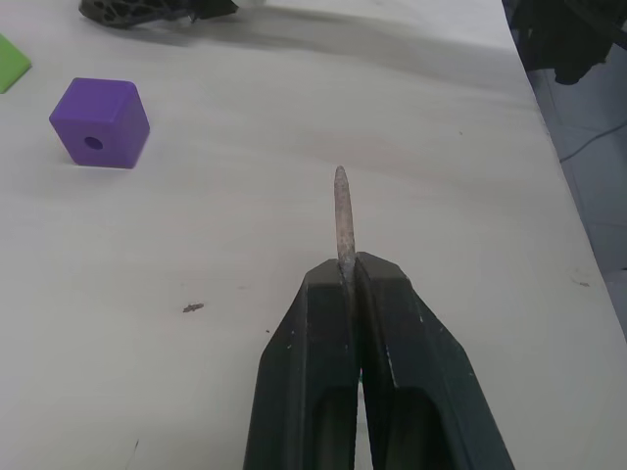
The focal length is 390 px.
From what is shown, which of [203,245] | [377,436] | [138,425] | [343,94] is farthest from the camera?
[343,94]

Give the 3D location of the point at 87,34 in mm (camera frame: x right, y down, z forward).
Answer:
(-150, -132, 253)

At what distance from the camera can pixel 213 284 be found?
0.478 ft

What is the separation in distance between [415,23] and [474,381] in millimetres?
298

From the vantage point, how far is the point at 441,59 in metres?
0.26

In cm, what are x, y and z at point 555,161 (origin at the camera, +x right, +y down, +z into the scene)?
(12.9, -3.9, 20.3)

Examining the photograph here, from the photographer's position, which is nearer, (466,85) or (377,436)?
(377,436)

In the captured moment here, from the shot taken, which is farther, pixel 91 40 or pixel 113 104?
pixel 91 40

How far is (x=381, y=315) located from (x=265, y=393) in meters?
0.02

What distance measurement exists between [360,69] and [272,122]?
0.08 metres

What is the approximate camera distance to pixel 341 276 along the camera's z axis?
83mm

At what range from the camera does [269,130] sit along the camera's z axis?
20.1cm

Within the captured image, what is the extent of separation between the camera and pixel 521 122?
222 millimetres

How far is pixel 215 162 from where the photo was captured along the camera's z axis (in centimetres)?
18.6

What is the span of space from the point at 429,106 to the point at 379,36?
8.3 cm

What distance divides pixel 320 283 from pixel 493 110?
202mm

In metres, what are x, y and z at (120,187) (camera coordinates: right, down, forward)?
(-0.087, -0.021, 0.173)

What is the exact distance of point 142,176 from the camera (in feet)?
0.58

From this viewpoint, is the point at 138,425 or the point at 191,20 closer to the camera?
the point at 138,425

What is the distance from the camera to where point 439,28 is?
289mm

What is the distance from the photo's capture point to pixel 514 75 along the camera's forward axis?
0.25 meters

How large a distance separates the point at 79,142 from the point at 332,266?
14.1cm

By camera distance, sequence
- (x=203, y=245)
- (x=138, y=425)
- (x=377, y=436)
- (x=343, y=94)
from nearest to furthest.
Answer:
1. (x=377, y=436)
2. (x=138, y=425)
3. (x=203, y=245)
4. (x=343, y=94)
